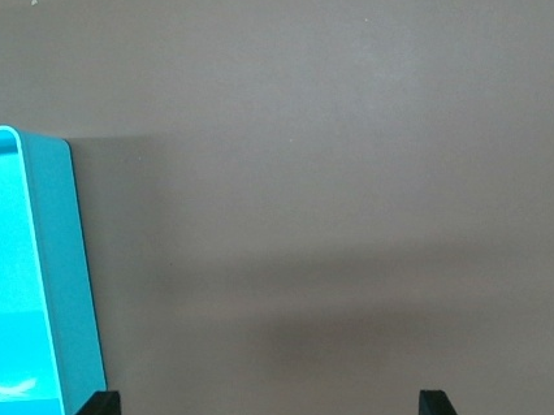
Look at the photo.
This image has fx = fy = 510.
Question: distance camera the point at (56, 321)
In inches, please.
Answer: ~19.5in

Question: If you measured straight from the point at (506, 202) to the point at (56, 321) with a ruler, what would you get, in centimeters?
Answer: ~46.6cm

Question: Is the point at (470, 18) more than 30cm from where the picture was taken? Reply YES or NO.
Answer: YES

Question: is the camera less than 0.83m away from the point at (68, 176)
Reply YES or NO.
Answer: YES

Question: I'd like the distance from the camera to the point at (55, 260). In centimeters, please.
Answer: ~49.9cm

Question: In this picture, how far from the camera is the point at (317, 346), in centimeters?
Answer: ~55.8cm

